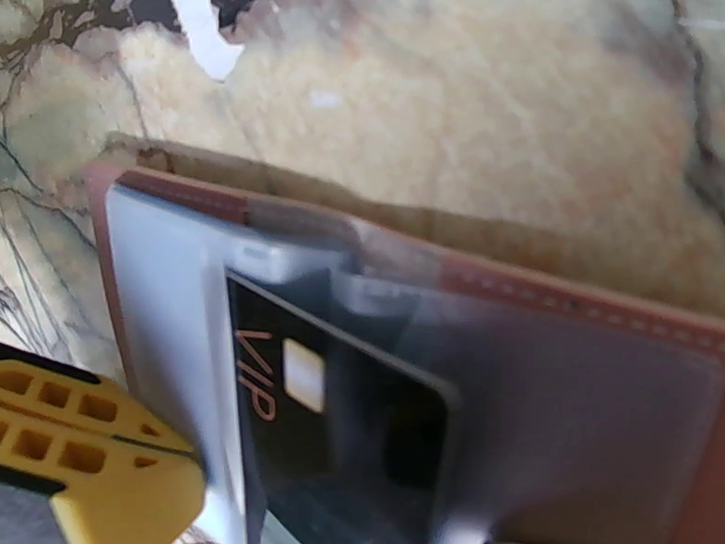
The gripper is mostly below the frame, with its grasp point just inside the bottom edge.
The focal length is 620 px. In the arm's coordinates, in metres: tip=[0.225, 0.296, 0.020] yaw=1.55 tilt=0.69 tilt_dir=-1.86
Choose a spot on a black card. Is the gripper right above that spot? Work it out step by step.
Black card: at (344, 431)
Spot straight below the gripper: (394, 506)
Error right in the image ≈ -0.010 m
Error up in the image ≈ 0.011 m
Image right, in the arm's axes = (cos(yaw), sin(yaw)) = (cos(1.55), sin(1.55)) = (0.021, 1.000)
Image up, in the arm's axes = (-sin(yaw), cos(yaw)) = (-1.000, 0.021)
Move = error right × image right + error up × image up = -0.010 × (0.021, 1.000) + 0.011 × (-1.000, 0.021) = (-0.011, -0.010) m
New position = tip + move = (0.225, 0.296) + (-0.011, -0.010) = (0.214, 0.286) m
Length of the move = √((-0.011)² + (-0.010)²) = 0.015 m
Lined up (within 0.02 m)? 0.015 < 0.02, so yes
